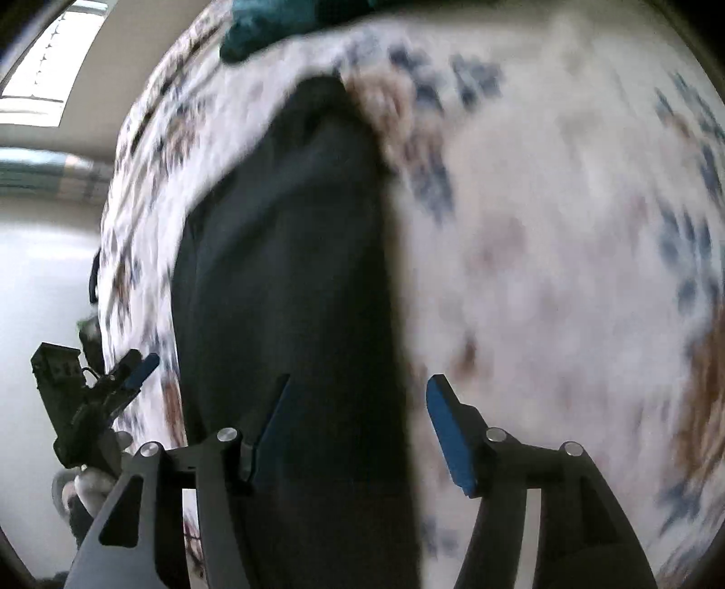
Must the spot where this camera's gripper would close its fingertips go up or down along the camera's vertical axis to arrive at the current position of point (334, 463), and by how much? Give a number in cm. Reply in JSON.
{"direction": "down", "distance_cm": 6.3}

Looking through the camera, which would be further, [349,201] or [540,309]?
[349,201]

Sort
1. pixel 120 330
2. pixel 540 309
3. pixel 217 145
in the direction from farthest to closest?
pixel 120 330, pixel 217 145, pixel 540 309

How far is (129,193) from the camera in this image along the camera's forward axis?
48.6cm

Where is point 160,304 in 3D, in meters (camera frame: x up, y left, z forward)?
(0.007, 0.317, 0.371)

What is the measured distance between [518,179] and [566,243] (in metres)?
0.048

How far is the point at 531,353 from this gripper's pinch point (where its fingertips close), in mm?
98

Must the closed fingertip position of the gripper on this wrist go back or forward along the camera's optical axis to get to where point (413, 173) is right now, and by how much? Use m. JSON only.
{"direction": "forward", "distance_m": 0.043}

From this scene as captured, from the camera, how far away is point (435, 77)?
15.8 centimetres

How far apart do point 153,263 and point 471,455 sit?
52.1 cm

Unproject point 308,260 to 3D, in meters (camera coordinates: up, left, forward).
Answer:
(0.031, 0.032, 0.180)

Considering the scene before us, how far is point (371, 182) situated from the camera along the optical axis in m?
0.182

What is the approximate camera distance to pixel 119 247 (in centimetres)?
50.8

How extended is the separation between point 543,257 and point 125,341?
2.417ft

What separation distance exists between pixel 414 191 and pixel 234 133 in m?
0.268

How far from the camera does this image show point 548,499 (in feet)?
0.164

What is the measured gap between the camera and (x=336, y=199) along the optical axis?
7.14 inches

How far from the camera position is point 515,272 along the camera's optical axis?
0.140m

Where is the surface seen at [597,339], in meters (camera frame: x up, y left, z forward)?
(-0.017, -0.134, 0.113)

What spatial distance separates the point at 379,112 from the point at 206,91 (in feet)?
1.284

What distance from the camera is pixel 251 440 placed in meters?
0.077

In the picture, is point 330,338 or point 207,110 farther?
point 207,110

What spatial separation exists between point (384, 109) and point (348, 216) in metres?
0.104

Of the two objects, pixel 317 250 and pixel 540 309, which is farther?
pixel 317 250

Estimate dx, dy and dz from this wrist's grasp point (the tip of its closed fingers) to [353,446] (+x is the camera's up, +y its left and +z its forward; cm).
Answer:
(-5.1, 0.3, 3.3)

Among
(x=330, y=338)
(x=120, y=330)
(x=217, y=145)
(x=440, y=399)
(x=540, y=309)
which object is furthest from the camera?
(x=120, y=330)

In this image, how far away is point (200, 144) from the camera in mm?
327
